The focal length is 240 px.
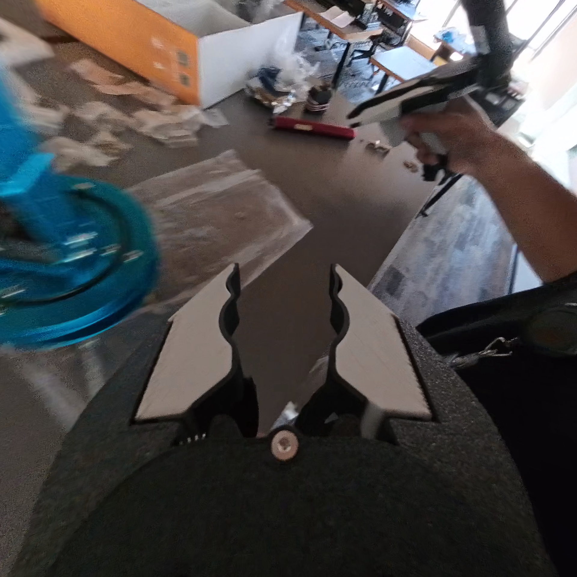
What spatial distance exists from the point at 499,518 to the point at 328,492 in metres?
0.032

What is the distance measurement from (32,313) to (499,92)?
7.391 feet

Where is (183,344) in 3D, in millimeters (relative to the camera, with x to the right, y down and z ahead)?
(-35, 19, 80)

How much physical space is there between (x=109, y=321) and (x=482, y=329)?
34.6 cm

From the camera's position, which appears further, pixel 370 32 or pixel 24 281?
pixel 370 32

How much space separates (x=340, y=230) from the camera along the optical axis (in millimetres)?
347

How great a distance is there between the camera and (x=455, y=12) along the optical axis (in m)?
3.992

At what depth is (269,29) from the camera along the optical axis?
1.375ft

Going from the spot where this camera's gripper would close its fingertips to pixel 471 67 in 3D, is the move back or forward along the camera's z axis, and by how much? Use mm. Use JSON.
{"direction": "forward", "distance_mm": 137}

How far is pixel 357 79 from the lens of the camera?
3276 mm

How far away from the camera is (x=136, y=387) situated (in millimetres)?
67

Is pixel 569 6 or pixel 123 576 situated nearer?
pixel 123 576

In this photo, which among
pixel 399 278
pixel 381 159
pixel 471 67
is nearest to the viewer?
pixel 471 67

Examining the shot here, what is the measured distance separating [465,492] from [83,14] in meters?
0.617

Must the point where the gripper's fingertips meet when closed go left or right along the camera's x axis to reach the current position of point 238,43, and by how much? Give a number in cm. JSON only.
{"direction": "left", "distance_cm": 7.7}

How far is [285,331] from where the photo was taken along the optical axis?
253 mm

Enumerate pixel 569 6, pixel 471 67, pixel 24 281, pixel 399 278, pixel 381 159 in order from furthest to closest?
pixel 569 6 > pixel 399 278 > pixel 381 159 > pixel 471 67 > pixel 24 281

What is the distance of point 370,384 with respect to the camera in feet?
0.224

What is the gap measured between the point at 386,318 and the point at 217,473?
73 millimetres

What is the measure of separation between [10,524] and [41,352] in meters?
0.104

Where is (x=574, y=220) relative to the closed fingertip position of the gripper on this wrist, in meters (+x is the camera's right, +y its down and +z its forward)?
(0.354, -0.070, 0.148)

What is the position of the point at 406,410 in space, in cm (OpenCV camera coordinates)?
(3.0, 3.1, 6.2)

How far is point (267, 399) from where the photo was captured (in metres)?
0.219

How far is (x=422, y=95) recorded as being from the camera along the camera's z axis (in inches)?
11.70

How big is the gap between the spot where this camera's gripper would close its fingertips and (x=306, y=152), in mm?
337

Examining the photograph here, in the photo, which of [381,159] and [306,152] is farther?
[381,159]

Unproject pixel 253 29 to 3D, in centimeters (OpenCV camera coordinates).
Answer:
(-5.6, -41.3, 38.6)
